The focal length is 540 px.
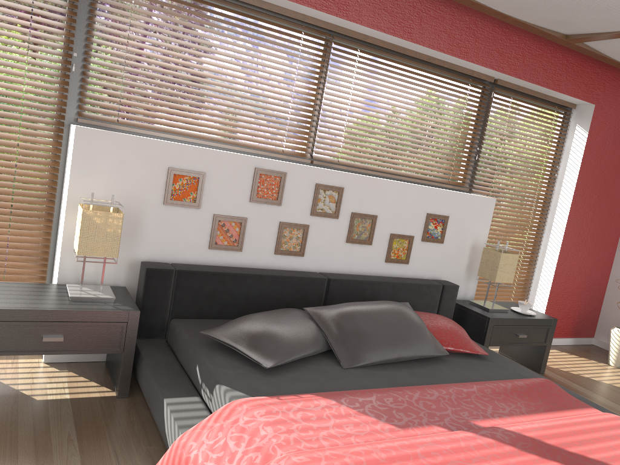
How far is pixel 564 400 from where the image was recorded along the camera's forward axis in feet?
8.32

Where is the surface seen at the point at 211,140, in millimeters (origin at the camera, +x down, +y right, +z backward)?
(-546, -582, -3174)

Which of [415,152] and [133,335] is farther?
[415,152]

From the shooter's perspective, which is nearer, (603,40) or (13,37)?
(13,37)

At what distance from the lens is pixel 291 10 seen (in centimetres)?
324

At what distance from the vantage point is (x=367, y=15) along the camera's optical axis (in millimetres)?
3307

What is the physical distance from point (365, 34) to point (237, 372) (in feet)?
7.70

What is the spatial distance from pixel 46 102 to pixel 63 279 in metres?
0.91

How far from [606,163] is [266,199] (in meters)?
3.27

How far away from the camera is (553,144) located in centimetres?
466

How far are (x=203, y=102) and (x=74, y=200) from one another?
3.18ft

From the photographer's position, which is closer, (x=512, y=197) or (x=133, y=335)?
(x=133, y=335)

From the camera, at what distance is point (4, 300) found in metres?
2.29

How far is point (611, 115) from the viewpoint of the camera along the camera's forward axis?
4583 mm

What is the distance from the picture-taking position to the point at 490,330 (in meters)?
3.59

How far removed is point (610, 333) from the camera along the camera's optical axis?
14.7ft

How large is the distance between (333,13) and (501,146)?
194cm

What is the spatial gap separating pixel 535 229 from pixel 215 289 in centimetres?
309

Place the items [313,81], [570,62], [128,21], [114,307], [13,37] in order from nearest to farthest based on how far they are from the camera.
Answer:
[114,307] < [13,37] < [128,21] < [313,81] < [570,62]

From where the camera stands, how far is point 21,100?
9.01ft

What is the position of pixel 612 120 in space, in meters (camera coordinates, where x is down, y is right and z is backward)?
(-0.96, 2.59, -4.60)

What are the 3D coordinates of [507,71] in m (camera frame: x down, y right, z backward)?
(-1.18, 1.45, -3.93)

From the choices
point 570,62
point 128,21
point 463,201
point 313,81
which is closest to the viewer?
point 128,21
